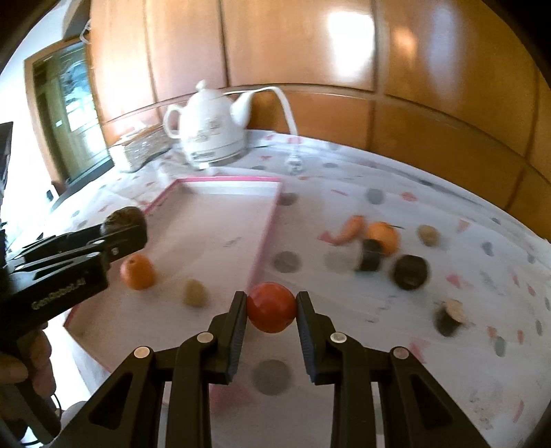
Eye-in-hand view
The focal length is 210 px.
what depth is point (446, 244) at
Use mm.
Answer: 233 mm.
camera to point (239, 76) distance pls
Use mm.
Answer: 424 mm.
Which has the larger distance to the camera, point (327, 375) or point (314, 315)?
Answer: Point (314, 315).
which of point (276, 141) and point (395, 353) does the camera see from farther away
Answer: Point (276, 141).
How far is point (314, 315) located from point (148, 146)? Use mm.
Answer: 652 mm.
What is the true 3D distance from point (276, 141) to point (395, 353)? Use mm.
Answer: 479 mm.
